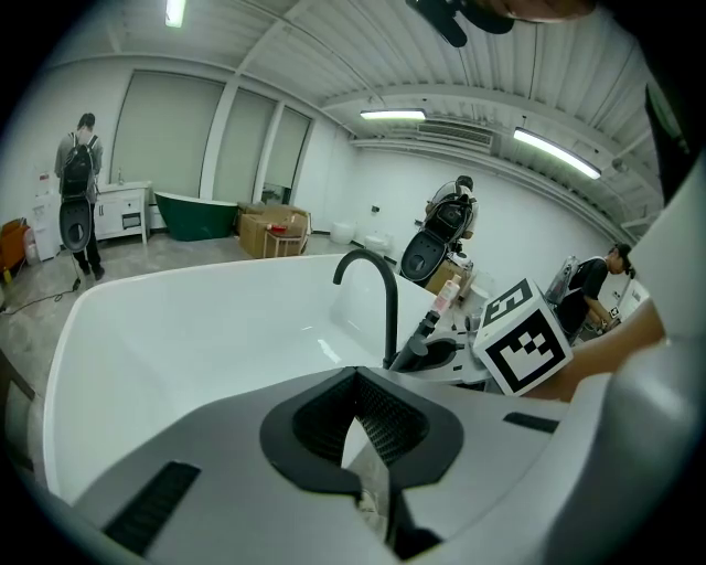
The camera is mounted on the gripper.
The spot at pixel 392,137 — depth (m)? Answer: It's about 2.97 metres away.
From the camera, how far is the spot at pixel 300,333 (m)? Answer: Roughly 1.01 metres.
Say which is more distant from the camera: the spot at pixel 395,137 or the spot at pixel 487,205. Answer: Looks like the spot at pixel 395,137.
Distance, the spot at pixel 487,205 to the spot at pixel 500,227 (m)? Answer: 0.48 metres or so.
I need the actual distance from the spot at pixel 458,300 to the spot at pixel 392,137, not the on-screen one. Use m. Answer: Somewhere around 3.77 metres.
